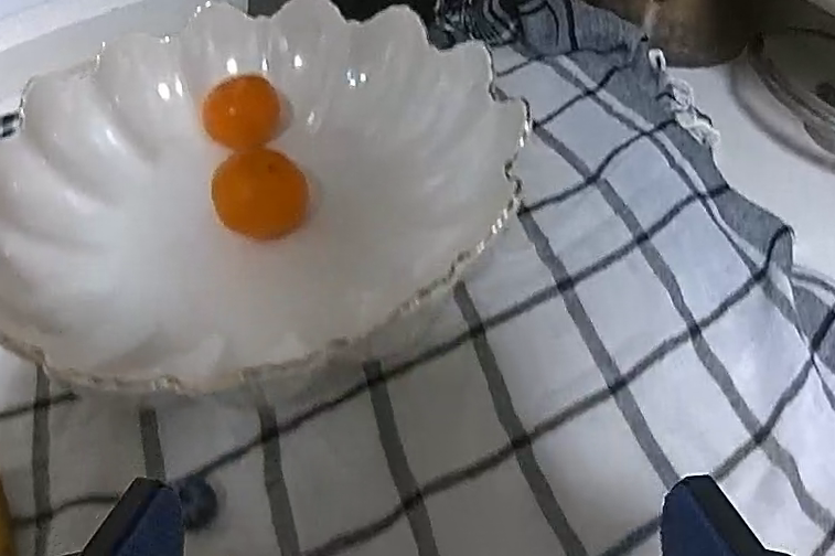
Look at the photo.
Query: Find the true width of the orange fruit at pixel (x=260, y=186).
(A) 81 mm
(B) 135 mm
(C) 48 mm
Result: C
Query: Between the orange fruit at pixel (x=260, y=186) and the white scalloped bowl at pixel (x=108, y=270), what's the distance?
(A) 49 mm
(B) 93 mm
Result: B
Query: How far is the orange fruit at pixel (x=260, y=186) from me, looking through this camera?
(A) 503 mm
(B) 1264 mm
(C) 797 mm
(D) 317 mm
Result: D
Query: Quick one: depth of the white scalloped bowl?
(A) 3453 mm
(B) 714 mm
(C) 1570 mm
(D) 325 mm
Result: D
